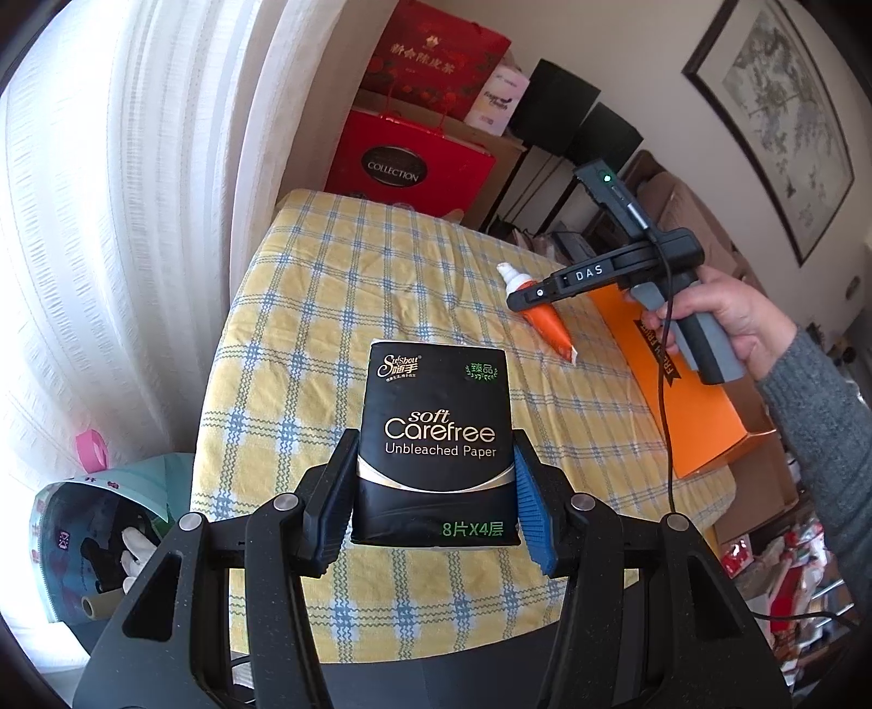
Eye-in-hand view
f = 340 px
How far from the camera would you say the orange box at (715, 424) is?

About 23.5 cm

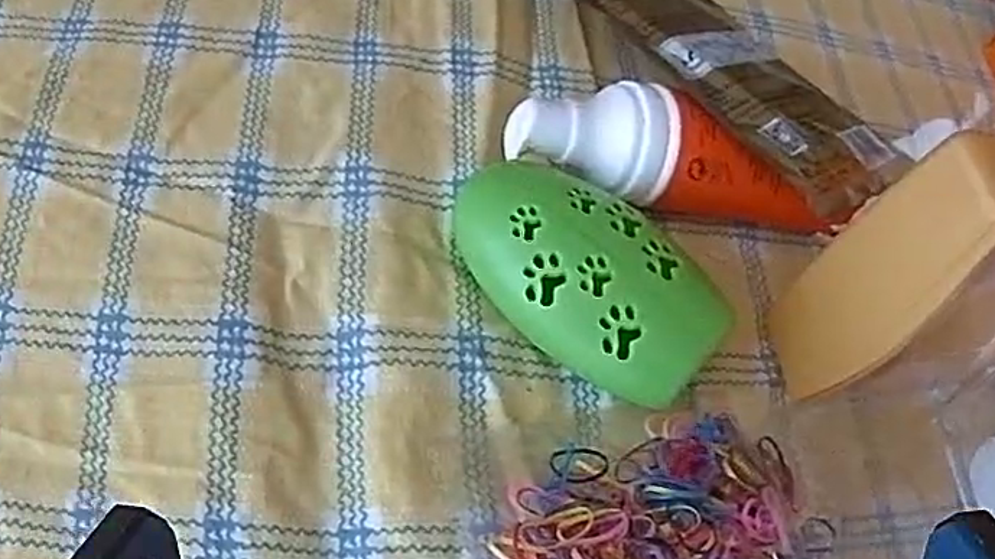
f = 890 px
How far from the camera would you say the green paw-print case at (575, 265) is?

About 20.5 cm

